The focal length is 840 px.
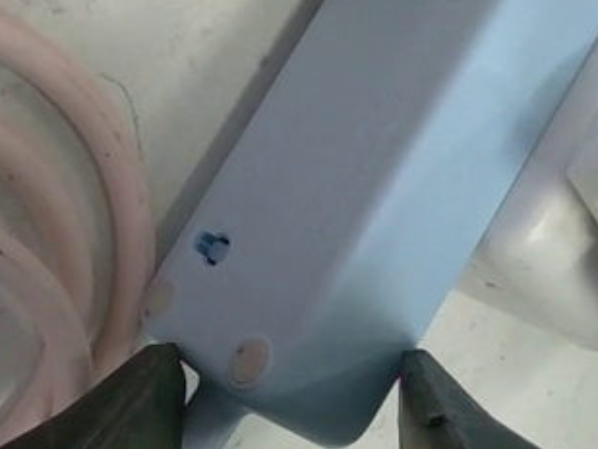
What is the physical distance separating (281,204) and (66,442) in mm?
59

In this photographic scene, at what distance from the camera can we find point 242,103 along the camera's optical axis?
17.0cm

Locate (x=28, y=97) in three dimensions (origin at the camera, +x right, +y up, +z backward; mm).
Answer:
(-45, 21, -141)

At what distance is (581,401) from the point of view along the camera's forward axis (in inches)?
11.75

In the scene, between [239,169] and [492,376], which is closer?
[239,169]

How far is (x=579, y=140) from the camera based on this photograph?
0.143m

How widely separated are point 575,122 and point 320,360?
62 millimetres

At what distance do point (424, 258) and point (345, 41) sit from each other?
0.140ft

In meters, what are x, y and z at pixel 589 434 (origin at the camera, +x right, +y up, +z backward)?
(0.110, -0.080, -0.311)

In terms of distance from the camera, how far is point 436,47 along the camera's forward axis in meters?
0.139

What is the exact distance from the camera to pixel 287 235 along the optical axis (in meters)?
0.138

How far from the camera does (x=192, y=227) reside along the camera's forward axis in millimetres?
153

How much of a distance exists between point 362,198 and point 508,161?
29 millimetres

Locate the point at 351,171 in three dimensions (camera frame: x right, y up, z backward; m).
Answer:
(0.009, 0.009, -0.137)

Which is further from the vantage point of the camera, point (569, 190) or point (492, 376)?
point (492, 376)

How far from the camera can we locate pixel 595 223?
0.150 metres

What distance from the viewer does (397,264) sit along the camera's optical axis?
136 mm

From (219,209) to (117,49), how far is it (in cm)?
3.3

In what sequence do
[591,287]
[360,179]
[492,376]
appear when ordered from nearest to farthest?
[360,179] < [591,287] < [492,376]

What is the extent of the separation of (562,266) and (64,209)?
0.089 metres

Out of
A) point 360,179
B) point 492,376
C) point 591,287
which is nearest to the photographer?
point 360,179

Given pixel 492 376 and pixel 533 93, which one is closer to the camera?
pixel 533 93

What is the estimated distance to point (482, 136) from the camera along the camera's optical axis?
14.0 cm
